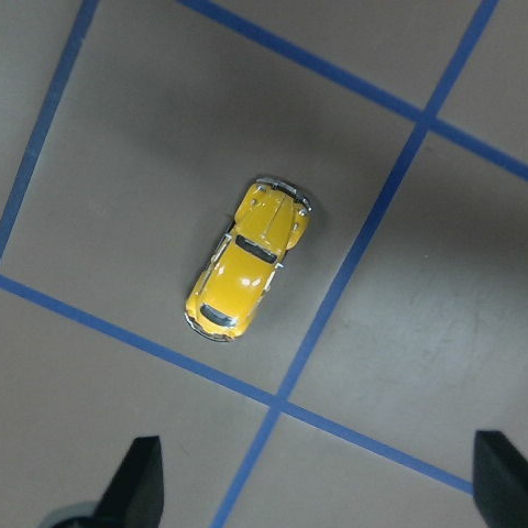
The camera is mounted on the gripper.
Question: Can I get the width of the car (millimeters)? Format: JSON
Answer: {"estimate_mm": 44}

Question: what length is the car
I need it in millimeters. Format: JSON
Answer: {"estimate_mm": 126}

